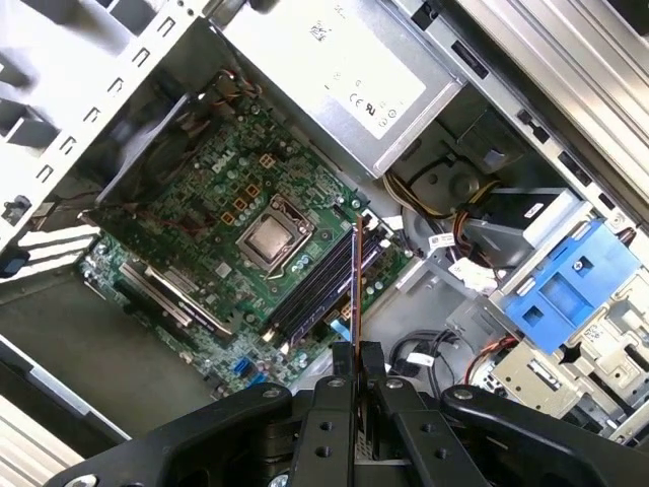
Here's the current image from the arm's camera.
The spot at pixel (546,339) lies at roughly 0.255 meters from the camera.
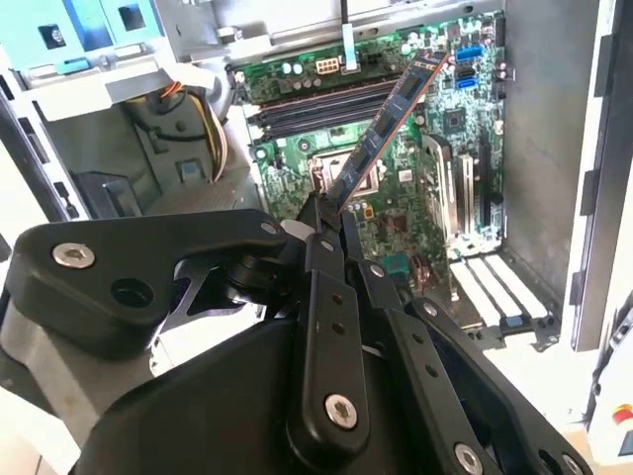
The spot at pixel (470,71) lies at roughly 0.350 meters from the camera.
